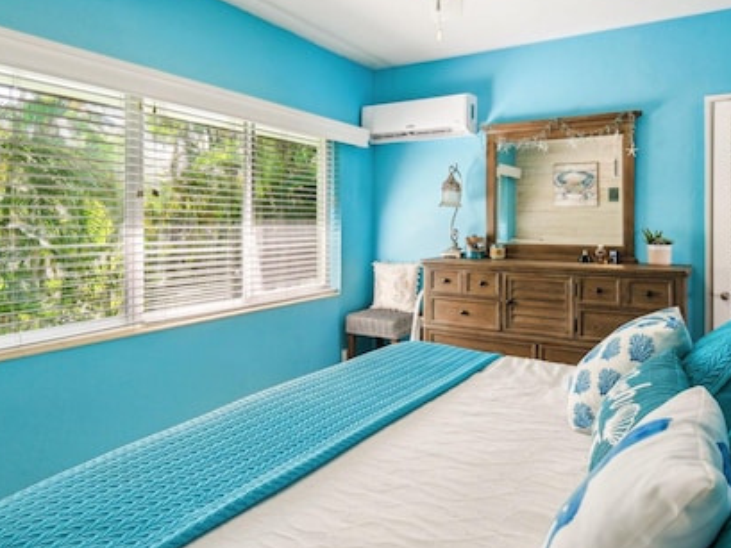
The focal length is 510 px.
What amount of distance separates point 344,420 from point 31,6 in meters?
2.14

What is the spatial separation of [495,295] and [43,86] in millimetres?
2625

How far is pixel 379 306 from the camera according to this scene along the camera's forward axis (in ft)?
13.4

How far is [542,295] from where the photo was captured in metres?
3.07

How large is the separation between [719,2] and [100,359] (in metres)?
3.85

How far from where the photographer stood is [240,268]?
10.7 feet

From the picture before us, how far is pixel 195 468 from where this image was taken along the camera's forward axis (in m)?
1.30

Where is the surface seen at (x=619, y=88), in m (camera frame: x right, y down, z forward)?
(1.68, -1.23, 3.15)

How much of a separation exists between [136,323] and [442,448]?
191cm

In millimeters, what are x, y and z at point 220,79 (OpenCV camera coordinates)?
(-829, -1136, 2947)

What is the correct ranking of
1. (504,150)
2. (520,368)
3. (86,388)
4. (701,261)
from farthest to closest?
(504,150) > (701,261) > (86,388) > (520,368)

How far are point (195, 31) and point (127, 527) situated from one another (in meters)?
2.57

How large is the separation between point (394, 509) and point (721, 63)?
10.6ft

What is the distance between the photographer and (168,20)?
267 centimetres

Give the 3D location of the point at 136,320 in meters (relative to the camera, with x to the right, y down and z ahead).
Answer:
(-1.15, 0.23, 2.71)

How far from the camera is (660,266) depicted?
2.82 m

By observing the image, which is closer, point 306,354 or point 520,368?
point 520,368

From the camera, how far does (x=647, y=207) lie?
3.12 metres

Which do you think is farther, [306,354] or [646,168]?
[306,354]

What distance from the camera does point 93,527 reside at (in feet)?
3.51

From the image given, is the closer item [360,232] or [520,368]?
[520,368]

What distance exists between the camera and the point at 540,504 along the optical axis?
1113 mm

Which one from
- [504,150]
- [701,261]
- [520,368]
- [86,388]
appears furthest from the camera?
[504,150]
